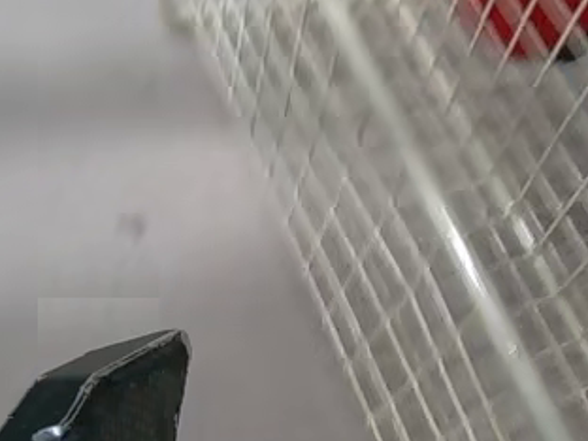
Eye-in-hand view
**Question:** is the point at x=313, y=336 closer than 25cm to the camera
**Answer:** Yes.

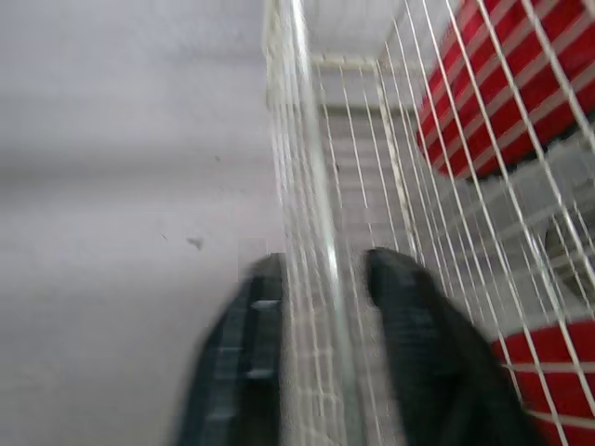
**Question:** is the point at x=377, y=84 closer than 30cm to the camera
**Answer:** Yes.

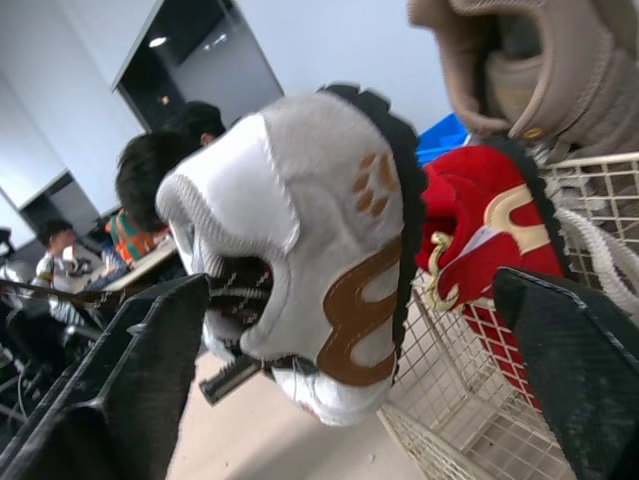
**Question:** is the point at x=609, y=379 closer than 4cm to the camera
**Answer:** No.

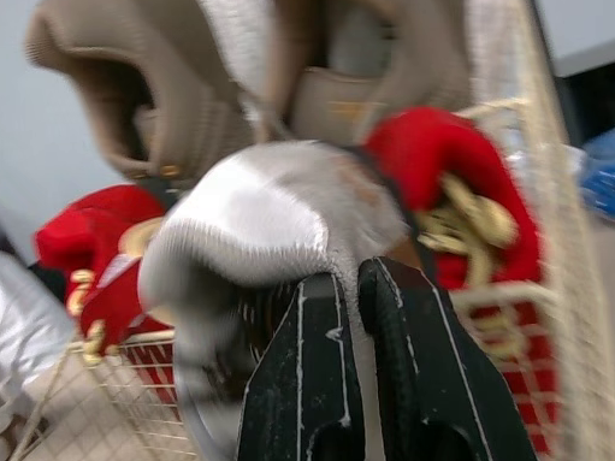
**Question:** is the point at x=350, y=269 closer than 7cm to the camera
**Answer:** No.

